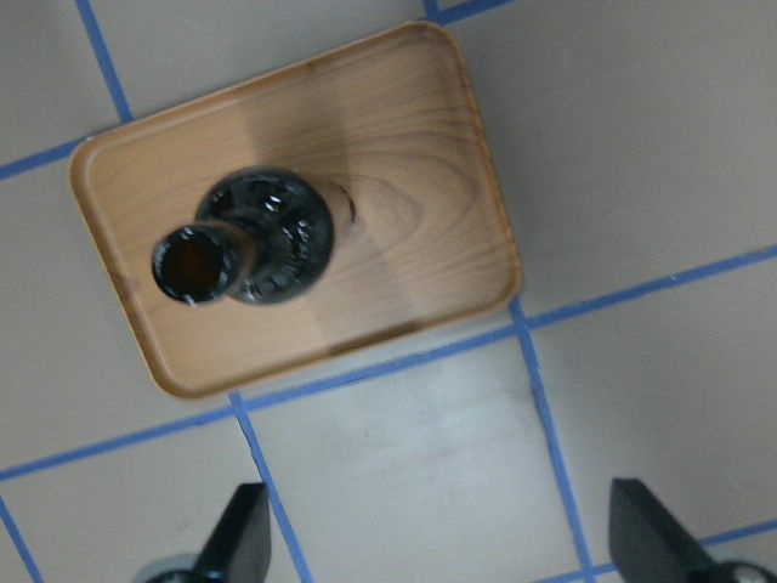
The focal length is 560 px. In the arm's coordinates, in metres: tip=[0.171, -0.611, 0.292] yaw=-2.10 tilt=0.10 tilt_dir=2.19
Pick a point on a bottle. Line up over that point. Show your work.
Bottle: pixel (260, 239)
Where the gripper would land: (421, 294)
Offset right in the image: about -0.071 m
Offset up in the image: about 0.065 m
Image right, in the arm's axes = (cos(yaw), sin(yaw)) = (cos(-2.10), sin(-2.10)) = (-0.505, -0.863)
Image up, in the arm's axes = (-sin(yaw), cos(yaw)) = (0.863, -0.505)
Move = offset right * image right + offset up * image up = -0.071 * (-0.505, -0.863) + 0.065 * (0.863, -0.505) = (0.092, 0.028) m
Goal = tip + move = (0.171, -0.611) + (0.092, 0.028) = (0.263, -0.583) m
Distance to move = sqrt(0.092^2 + 0.028^2) = 0.096 m
Lined up already (within 0.02 m)? 0.096 >= 0.02, so no
